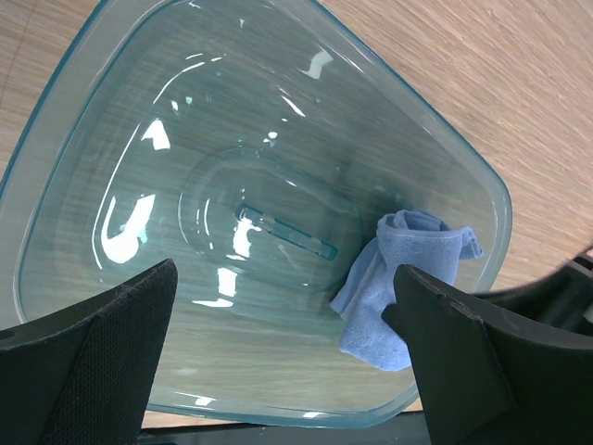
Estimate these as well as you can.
With respect to the gripper tips, the lateral displacement of the blue cloth @ <414, 238> is ninety-nine millimetres to the right.
The distance from the camera to the blue cloth @ <414, 238> is two hundred ninety-four millimetres.
